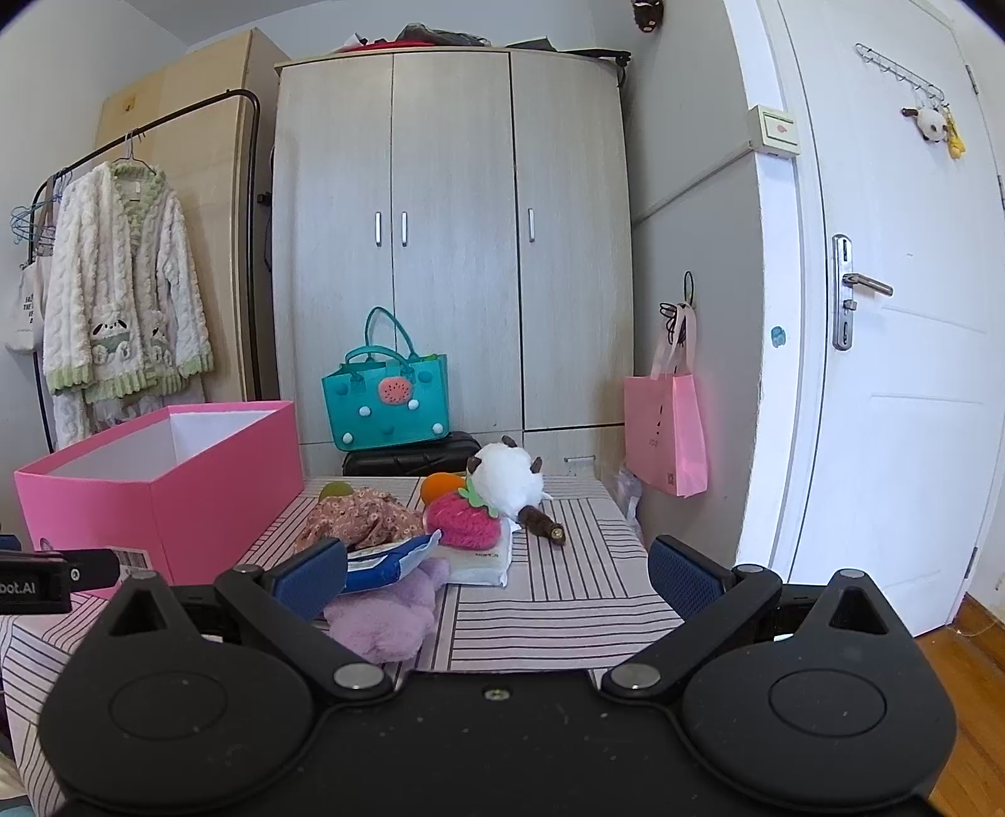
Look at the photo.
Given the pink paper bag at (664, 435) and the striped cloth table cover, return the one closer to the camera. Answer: the striped cloth table cover
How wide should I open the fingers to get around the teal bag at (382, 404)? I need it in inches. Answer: around 11.7 in
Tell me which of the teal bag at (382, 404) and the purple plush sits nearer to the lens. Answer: the purple plush
